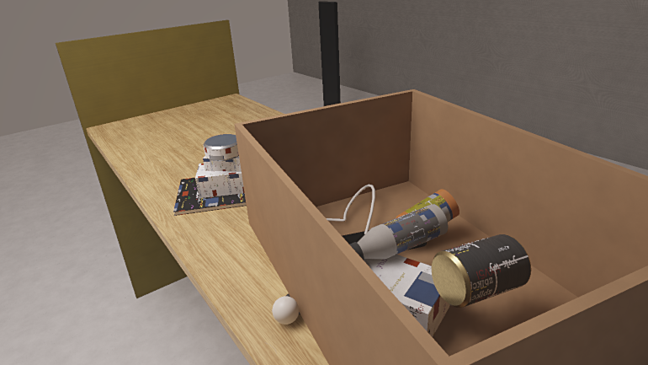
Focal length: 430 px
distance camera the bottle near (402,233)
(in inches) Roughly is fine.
25 inches.
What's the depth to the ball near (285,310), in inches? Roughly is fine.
24 inches.
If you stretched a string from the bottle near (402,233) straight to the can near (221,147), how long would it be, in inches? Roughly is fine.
19 inches.
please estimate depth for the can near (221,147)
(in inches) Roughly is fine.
37 inches.
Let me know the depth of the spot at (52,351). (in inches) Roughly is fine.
64 inches.
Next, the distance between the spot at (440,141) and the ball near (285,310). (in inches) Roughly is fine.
18 inches.
